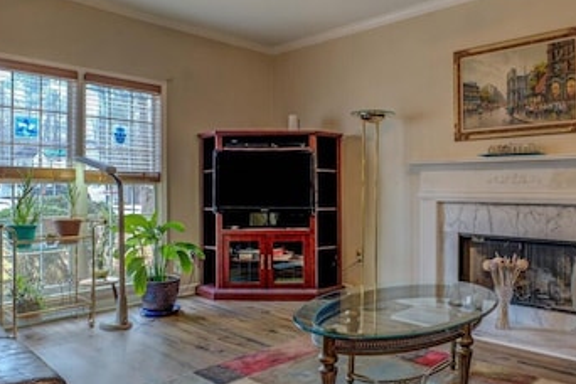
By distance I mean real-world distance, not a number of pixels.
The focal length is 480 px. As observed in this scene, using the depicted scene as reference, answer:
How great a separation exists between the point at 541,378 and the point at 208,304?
3.02m

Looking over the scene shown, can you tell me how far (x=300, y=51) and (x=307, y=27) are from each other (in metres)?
0.48

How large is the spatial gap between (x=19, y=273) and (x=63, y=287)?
0.36 metres

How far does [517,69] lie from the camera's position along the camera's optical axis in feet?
11.9

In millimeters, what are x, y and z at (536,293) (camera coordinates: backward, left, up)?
(-3498, -1928, -789)

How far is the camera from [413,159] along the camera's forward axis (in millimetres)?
4341

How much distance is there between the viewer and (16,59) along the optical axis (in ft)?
13.4

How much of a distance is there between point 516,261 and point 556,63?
59.8 inches

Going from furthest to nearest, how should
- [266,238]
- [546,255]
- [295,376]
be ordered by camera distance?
1. [266,238]
2. [546,255]
3. [295,376]

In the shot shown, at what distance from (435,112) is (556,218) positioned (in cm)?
141

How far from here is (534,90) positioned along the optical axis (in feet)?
11.6

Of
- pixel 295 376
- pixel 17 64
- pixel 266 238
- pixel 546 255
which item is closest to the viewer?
pixel 295 376

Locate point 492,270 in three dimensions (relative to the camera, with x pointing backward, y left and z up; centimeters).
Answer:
(-356, -160, -61)

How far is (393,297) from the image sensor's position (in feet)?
9.37

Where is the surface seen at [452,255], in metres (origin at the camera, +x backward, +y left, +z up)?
(-3.98, -1.42, -0.55)

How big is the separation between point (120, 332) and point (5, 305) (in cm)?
96

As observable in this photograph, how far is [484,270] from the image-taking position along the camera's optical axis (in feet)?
12.5

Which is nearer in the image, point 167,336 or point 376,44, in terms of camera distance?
point 167,336

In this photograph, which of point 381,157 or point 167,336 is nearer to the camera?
point 167,336

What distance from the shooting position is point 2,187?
4.09 metres

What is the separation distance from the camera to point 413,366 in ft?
9.15

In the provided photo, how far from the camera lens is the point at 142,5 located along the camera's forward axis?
15.0 ft

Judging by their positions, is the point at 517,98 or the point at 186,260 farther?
the point at 186,260
